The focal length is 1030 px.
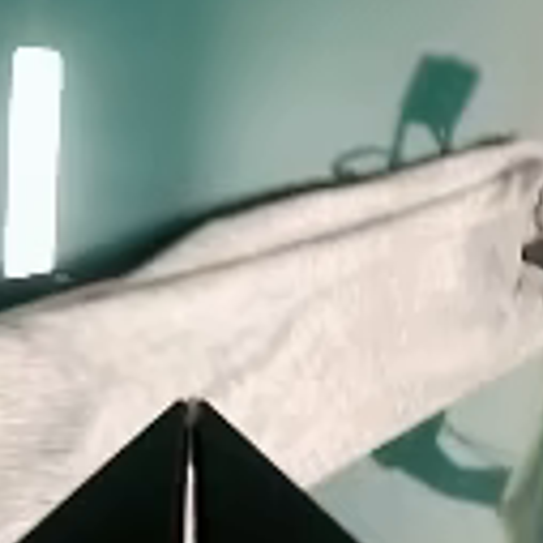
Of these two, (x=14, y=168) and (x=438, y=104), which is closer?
(x=14, y=168)

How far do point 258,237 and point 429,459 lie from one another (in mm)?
243

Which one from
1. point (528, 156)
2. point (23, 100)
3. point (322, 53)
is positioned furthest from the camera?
point (528, 156)

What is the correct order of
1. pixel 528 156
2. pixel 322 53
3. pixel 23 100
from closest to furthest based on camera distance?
pixel 23 100, pixel 322 53, pixel 528 156

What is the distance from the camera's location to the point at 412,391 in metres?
0.556

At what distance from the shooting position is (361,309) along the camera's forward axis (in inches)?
19.44

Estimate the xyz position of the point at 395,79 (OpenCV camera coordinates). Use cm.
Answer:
(5.9, -9.2, 49.6)

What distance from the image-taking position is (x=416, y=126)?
52.0cm

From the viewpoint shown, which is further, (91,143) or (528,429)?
(528,429)

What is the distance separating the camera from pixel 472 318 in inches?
23.74

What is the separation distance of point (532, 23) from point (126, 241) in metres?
0.350

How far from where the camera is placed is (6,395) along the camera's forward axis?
1.056 feet

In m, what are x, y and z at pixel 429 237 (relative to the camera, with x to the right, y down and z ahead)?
(0.081, -0.018, 0.539)

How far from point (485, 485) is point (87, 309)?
40.9 cm

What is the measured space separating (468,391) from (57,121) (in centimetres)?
36.4

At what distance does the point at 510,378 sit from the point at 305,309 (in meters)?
0.277

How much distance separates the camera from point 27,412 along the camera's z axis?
0.330m

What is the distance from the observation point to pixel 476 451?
65.8 centimetres

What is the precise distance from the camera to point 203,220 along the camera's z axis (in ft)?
1.298

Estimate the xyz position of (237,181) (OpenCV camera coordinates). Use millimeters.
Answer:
(-14, -36, 409)

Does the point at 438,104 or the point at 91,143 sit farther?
the point at 438,104

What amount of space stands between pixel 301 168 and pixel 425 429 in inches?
8.41

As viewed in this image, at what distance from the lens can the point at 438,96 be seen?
53.3 cm
